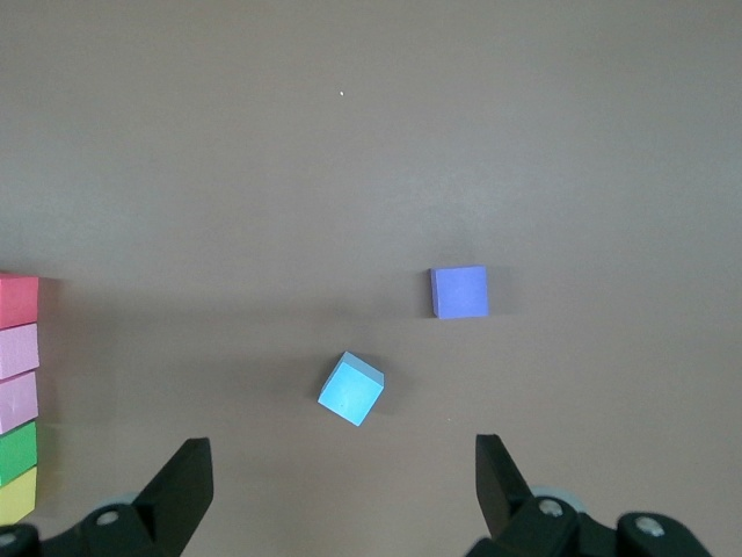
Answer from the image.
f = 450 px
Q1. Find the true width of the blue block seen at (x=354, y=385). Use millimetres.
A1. 60

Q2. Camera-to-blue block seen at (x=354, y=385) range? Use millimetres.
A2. 544

